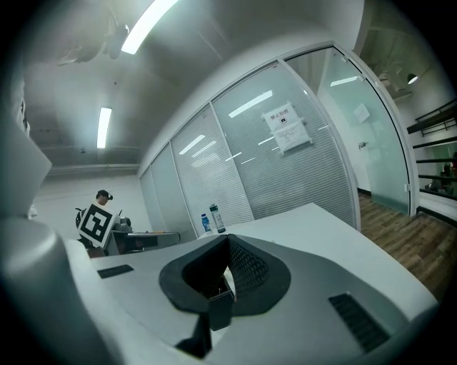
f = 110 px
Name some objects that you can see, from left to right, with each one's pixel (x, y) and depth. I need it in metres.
- clear water bottle: [206, 224], 0.924 m
- clear water bottle: [220, 226], 0.902 m
- ceiling light: [268, 94], 0.993 m
- white paper sign: [276, 119], 0.990 m
- white paper sign: [287, 137], 0.964 m

